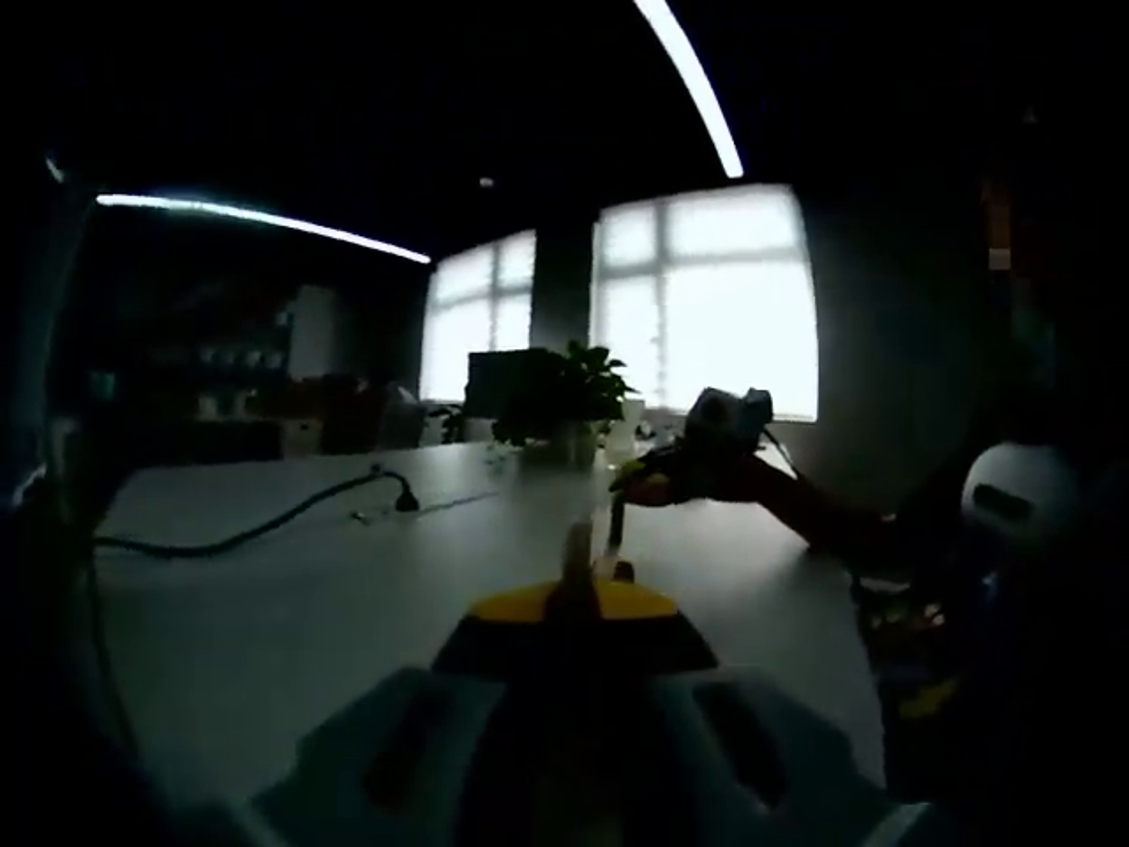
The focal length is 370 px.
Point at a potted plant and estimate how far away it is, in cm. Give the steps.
Location: (570, 396)
Edge pixels: (521, 380), (610, 421)
Span in pixels = √((610 − 521)² + (421 − 380)²) = 98 px
Actual span ≈ 31.0 cm
Distance from the camera = focal length × actual span / span in pixels = 370 × 31.0 / 98 = 117.0 cm
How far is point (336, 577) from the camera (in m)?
0.277
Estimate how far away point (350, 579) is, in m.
0.280
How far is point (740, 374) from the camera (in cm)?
243.3
